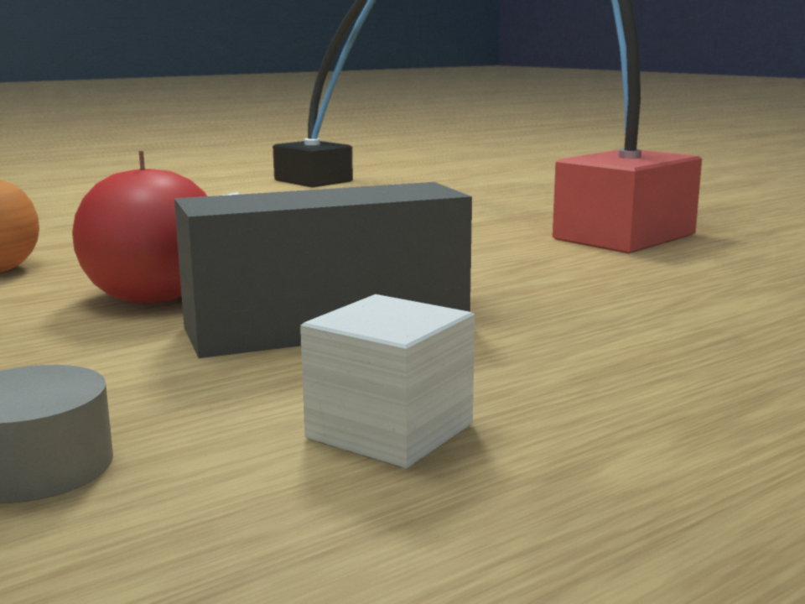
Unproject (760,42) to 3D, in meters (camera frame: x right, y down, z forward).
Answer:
(1.081, -0.783, 2.775)

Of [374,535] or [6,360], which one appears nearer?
[374,535]

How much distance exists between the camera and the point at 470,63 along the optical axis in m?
3.642

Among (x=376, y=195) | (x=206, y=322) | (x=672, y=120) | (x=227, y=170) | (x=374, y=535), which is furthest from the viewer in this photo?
(x=672, y=120)

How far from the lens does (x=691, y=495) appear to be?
11.59 inches

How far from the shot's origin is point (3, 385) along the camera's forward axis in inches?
12.34

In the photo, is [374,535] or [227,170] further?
[227,170]

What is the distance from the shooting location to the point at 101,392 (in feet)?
1.008

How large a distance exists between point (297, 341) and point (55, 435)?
156 mm

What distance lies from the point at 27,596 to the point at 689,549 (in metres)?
0.183

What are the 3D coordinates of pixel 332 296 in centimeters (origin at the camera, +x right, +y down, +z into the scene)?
(-3.3, -0.3, 43.4)

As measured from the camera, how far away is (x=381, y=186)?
47.5 centimetres

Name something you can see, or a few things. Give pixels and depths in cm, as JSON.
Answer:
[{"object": "cube", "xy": [387, 377], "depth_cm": 30.6}]

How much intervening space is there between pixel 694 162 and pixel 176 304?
369 millimetres

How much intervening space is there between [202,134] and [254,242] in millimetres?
951

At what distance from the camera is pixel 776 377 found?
15.50 inches

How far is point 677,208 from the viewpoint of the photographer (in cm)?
63.7

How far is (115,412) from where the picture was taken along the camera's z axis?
36.0 centimetres
